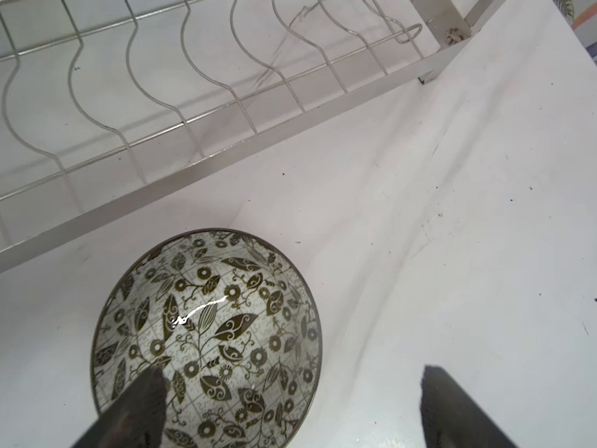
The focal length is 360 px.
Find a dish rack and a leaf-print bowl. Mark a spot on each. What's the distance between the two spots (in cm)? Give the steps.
Dish rack: at (34, 109), depth: about 25.8 cm
Leaf-print bowl: at (209, 313), depth: about 23.9 cm
Gap in the image plane: about 18.5 cm
Depth gap = 25.8 - 23.9 = 1.9 cm
Total distance = sqrt(gap in the image plane^2 + depth gap^2) = sqrt(18.5^2 + 1.9^2) = 18.6 cm
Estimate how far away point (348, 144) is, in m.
0.303
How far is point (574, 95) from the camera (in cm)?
37.3
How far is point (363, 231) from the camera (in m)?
0.284
